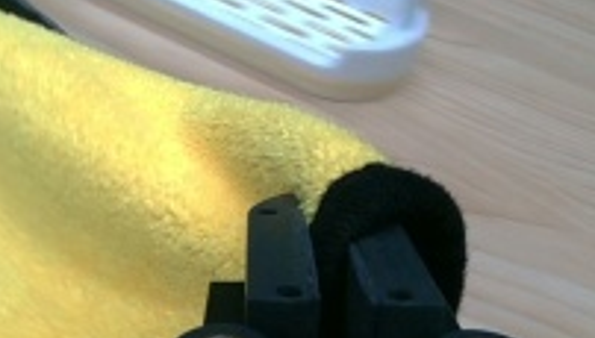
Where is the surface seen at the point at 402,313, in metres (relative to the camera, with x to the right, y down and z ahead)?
(0.013, 0.018, 0.077)

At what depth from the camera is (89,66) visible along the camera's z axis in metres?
0.188

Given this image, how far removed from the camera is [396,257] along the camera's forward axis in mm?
91

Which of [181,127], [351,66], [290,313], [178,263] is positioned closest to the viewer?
[290,313]

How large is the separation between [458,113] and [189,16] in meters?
0.119

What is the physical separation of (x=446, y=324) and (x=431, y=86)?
0.215 meters

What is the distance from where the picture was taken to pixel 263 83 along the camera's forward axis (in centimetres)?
26.3

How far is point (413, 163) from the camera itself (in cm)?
24.5

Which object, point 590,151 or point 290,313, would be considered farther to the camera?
point 590,151

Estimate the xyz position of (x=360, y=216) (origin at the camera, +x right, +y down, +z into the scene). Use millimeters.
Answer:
(10, 8, 102)

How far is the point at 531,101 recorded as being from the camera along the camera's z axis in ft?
0.944

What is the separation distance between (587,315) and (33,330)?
167mm

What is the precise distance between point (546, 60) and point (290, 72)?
13.2 cm

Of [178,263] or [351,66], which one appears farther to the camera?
[351,66]

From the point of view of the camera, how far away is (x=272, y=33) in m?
0.267

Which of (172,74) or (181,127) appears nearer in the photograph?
(181,127)

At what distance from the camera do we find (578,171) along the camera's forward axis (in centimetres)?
25.8

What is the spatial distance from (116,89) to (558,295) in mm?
154

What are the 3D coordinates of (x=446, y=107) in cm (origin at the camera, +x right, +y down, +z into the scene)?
(6.2, -2.5, 27.4)

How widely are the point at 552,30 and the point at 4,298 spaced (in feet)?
0.946

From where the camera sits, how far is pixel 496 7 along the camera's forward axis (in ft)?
1.129

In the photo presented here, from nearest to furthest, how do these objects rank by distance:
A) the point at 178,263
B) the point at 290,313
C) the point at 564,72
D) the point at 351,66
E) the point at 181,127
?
the point at 290,313
the point at 178,263
the point at 181,127
the point at 351,66
the point at 564,72

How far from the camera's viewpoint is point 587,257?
0.225 m
